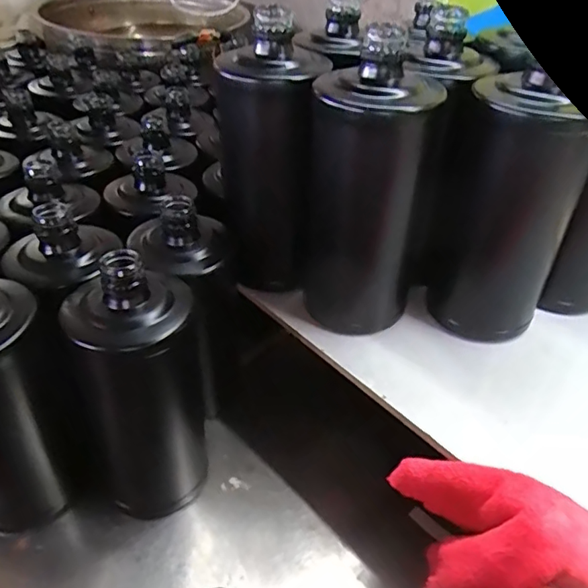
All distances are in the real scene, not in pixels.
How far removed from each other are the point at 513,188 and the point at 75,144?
0.377m

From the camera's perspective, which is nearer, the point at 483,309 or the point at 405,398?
the point at 405,398

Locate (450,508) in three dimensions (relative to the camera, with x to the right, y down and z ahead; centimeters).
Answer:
(9.0, 12.3, 29.7)

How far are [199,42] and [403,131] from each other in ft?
1.598

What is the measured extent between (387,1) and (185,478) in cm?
66.4

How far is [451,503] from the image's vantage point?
0.295m

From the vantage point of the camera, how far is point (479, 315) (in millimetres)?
386

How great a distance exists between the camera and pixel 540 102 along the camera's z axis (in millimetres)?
299

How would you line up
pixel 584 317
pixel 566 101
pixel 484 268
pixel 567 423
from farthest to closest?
pixel 584 317, pixel 484 268, pixel 567 423, pixel 566 101

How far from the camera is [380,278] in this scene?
371mm

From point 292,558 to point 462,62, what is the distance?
0.365m

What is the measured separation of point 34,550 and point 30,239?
21.7cm

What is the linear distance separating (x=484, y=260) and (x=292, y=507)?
234 millimetres

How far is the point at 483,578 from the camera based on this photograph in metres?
0.259

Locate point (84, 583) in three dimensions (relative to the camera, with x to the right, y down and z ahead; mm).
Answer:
(-141, 195, 347)

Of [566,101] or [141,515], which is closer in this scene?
[566,101]

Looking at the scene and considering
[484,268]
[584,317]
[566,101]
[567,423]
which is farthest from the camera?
[584,317]

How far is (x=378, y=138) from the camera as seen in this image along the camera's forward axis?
308 mm

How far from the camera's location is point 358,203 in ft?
1.146

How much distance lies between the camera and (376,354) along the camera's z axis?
14.67 inches

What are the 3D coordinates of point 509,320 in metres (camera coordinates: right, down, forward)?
(0.159, 0.020, 0.381)

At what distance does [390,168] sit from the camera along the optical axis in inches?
12.58

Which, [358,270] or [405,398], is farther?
[358,270]
